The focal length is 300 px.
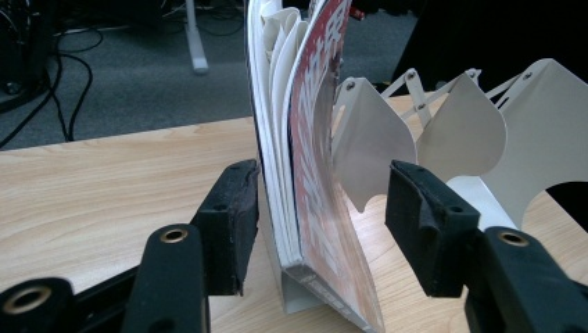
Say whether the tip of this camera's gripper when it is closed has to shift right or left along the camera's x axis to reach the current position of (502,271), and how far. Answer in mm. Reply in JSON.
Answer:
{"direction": "right", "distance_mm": 29}

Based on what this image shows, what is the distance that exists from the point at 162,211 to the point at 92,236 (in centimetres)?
7.0

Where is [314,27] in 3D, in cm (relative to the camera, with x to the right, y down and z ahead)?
(1.0, -7.0, 15.0)

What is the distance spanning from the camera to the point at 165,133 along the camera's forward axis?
0.401 m

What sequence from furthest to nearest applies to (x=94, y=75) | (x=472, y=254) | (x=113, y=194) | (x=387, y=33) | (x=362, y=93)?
(x=387, y=33) → (x=94, y=75) → (x=113, y=194) → (x=362, y=93) → (x=472, y=254)

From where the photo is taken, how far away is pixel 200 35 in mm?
1722

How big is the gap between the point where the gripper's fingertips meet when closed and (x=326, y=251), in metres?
0.028

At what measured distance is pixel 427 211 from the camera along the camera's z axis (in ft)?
0.254

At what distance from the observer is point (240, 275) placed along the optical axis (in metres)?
0.079

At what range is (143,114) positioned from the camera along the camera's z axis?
1.287 meters

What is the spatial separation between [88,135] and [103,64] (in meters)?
0.469

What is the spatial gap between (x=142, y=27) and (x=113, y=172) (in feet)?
4.814

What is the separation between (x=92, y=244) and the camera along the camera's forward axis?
0.983ft

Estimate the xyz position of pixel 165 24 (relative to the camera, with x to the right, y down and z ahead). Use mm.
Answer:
(-745, -827, 1733)

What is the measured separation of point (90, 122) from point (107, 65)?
386mm

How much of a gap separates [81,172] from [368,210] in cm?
34.4

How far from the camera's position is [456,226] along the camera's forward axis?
6.9 centimetres

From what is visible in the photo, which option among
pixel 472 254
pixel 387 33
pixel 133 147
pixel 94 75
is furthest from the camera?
pixel 387 33

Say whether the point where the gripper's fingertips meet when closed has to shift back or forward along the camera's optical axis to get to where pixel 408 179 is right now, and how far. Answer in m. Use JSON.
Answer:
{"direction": "back", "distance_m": 0.024}

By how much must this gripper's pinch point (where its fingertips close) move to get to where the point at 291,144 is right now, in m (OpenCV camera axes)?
(-0.010, -0.015, -0.004)

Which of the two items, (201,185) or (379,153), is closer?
(379,153)

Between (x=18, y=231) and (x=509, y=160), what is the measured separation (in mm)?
571

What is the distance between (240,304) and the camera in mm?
289

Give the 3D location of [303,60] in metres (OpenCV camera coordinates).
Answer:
(0.004, -0.050, 0.142)

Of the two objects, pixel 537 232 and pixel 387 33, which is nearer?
pixel 537 232

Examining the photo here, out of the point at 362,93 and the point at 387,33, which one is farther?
the point at 387,33

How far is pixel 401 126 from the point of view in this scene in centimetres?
25.3
